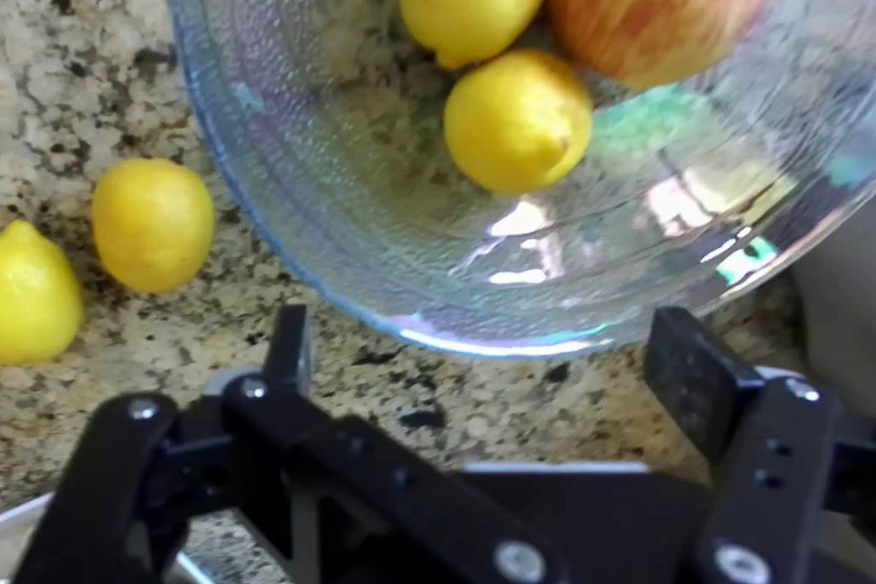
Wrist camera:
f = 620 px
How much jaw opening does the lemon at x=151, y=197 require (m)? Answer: 0.052 metres
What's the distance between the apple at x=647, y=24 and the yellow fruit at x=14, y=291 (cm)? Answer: 28.4 centimetres
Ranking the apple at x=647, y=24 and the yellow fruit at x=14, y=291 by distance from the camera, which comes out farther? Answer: the yellow fruit
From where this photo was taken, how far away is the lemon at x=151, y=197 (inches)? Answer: 10.7 inches
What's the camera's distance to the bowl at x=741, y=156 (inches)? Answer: 12.1 inches
